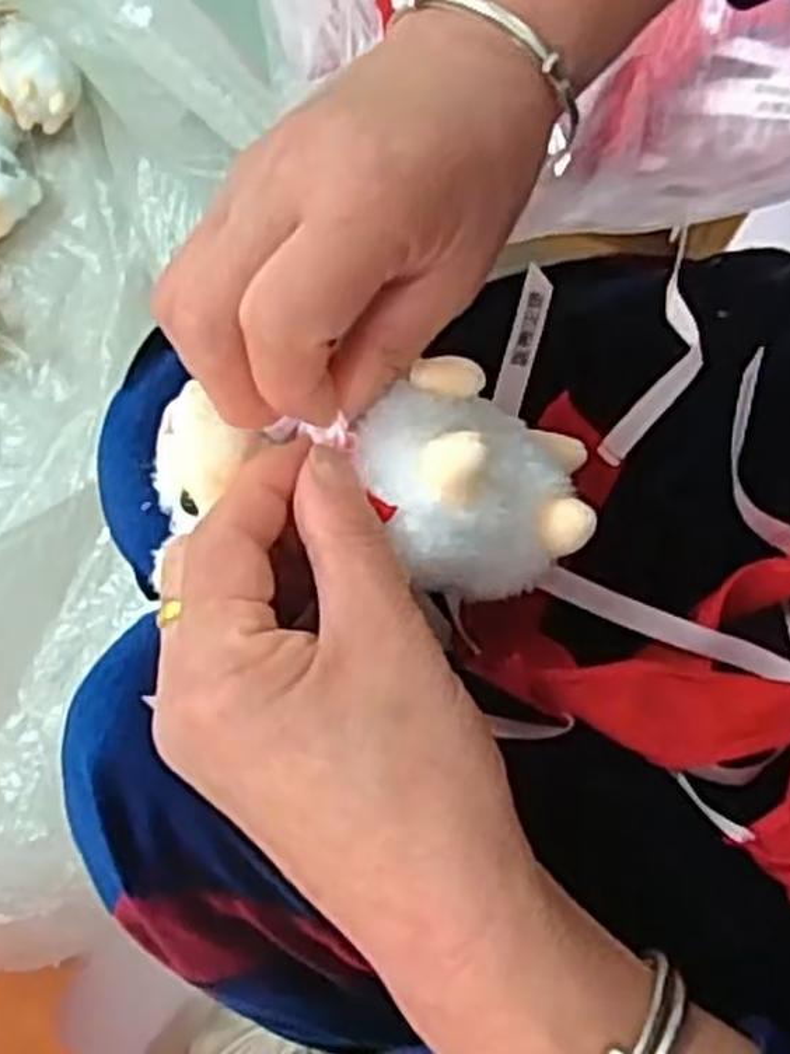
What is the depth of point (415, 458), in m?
0.285
